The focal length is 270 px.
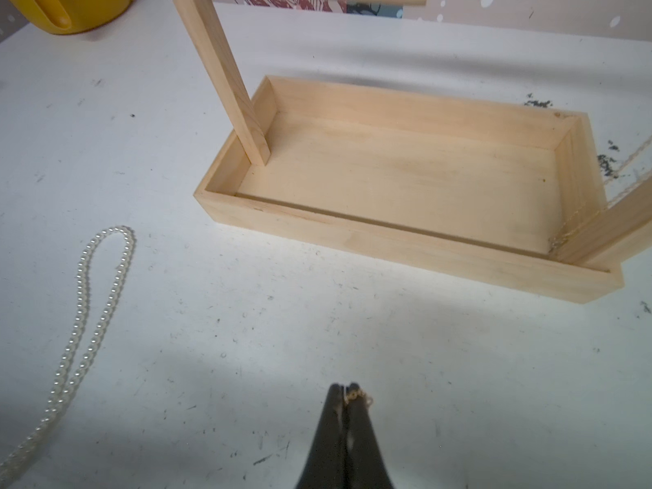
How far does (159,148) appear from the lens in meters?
0.310

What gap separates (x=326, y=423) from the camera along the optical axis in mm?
75

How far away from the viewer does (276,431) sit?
0.584ft

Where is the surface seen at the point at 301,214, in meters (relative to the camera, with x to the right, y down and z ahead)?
(-0.017, -0.021, 0.206)

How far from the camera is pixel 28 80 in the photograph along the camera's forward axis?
398mm

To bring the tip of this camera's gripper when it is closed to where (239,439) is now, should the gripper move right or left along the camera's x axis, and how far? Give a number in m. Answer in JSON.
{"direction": "left", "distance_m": 0.061}

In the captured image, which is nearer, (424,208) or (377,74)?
(424,208)

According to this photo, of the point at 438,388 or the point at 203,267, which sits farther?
the point at 203,267

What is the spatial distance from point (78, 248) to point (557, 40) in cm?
57.3

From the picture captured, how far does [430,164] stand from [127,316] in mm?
285

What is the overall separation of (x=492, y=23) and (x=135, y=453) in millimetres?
582

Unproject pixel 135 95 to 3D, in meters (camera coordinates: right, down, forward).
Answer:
(-0.238, -0.174, 0.359)

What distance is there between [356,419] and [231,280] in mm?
176

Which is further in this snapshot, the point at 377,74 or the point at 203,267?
the point at 377,74

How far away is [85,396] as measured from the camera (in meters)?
0.203

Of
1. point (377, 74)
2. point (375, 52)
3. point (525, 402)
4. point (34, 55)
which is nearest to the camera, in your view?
point (525, 402)

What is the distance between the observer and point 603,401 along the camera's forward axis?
16.1 cm

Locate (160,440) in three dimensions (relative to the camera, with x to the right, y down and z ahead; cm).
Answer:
(-10.5, 11.7, 18.4)

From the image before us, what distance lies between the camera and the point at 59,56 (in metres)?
0.421

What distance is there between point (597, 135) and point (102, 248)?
0.480m

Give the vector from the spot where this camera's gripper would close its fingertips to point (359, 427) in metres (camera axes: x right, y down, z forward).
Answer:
(0.002, -0.004, -0.022)

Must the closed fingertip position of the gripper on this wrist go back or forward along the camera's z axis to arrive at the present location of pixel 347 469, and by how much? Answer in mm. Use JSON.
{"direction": "back", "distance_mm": 32}

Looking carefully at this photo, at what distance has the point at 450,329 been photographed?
19.2cm

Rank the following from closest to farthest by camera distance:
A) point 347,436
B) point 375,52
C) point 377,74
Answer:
1. point 347,436
2. point 377,74
3. point 375,52

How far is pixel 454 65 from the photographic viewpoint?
32.4cm

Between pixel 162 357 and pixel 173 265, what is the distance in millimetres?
69

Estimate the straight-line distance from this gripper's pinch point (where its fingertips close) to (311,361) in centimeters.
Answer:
10.4
